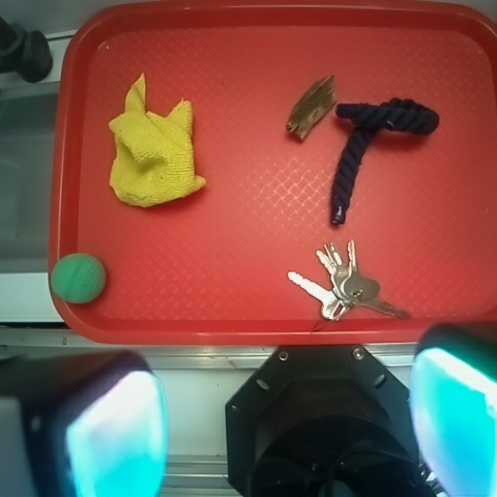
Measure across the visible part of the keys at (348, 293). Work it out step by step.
Physical size ≈ 5.0 cm
Edge pixels: (321, 313), (370, 277)
Apparent size = sqrt((370 - 321)^2 + (313 - 277)^2) = 61 px
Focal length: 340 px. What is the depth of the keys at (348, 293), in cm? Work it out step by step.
Depth = focal length * physical size / apparent size = 340 * 5.0 / 61 = 27.9 cm
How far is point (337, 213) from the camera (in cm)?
27.2
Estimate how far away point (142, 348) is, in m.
0.277
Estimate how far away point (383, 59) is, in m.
0.297
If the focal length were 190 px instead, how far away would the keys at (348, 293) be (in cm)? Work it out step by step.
Depth = focal length * physical size / apparent size = 190 * 5.0 / 61 = 15.6 cm
